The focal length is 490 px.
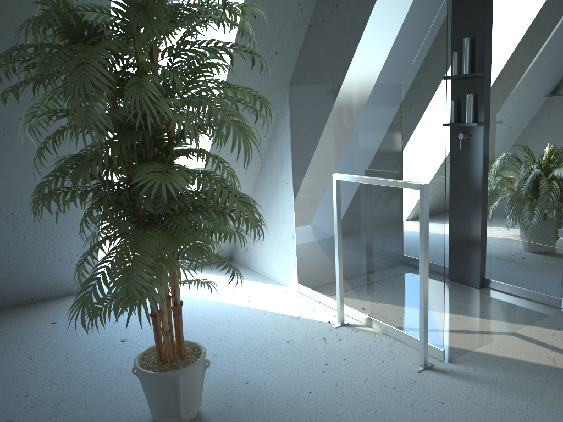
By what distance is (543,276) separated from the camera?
9.44 feet

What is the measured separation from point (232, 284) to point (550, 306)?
6.70 feet

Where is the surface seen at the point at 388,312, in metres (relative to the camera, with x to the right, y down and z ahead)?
(0.57, 0.54, 2.57)

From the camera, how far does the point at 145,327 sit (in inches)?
113

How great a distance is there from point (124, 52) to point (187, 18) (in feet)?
0.78

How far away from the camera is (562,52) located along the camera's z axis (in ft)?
8.55

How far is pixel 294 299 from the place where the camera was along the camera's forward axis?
10.4 ft

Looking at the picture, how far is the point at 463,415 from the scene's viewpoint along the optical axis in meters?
1.89

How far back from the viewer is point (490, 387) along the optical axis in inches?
81.5

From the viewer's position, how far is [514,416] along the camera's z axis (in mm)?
1868

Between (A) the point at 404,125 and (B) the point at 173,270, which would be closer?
(B) the point at 173,270

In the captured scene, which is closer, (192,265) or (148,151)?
(148,151)

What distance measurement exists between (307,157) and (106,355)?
1.59 meters

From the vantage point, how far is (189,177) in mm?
1467

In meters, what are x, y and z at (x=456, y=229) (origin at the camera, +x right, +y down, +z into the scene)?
(1.18, 0.13, 3.29)

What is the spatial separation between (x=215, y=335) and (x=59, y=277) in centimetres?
132

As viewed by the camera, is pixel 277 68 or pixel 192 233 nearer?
pixel 192 233

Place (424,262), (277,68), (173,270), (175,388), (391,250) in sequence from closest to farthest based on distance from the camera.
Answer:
1. (173,270)
2. (175,388)
3. (424,262)
4. (391,250)
5. (277,68)

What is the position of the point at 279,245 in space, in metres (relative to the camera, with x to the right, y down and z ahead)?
(-0.01, 0.24, 3.44)

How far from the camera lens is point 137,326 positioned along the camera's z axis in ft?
9.47

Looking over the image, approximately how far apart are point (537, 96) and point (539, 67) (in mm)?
158

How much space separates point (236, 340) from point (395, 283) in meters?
0.90

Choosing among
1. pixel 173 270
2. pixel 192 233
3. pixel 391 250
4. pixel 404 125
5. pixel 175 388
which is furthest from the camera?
pixel 391 250
